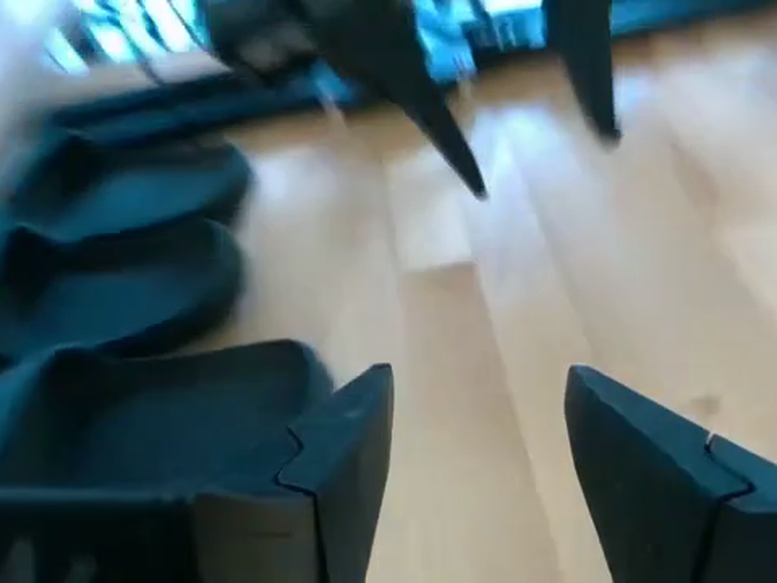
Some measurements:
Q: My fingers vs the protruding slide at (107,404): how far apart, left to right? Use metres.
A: 0.173 m to the left to line up with the protruding slide at (107,404).
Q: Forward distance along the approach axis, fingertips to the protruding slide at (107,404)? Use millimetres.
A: That'd be 127 mm.
